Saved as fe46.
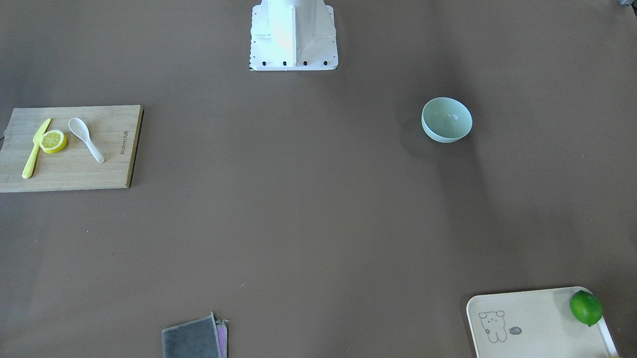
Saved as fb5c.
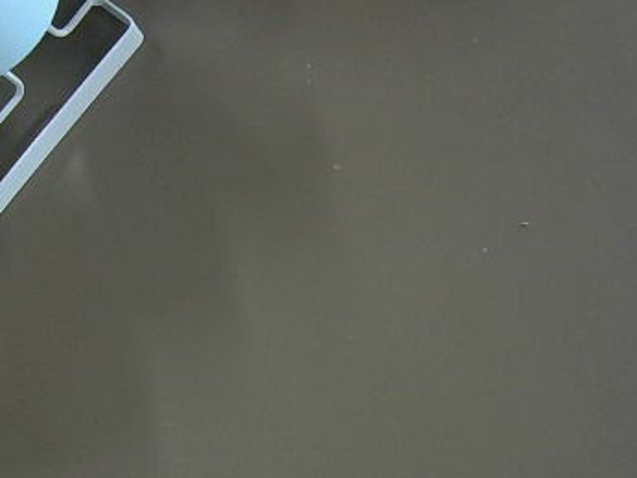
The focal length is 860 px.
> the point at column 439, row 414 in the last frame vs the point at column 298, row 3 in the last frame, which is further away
point at column 298, row 3 in the last frame
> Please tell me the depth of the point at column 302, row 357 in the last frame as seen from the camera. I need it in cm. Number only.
38.1
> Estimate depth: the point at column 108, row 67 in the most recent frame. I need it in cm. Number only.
42.3
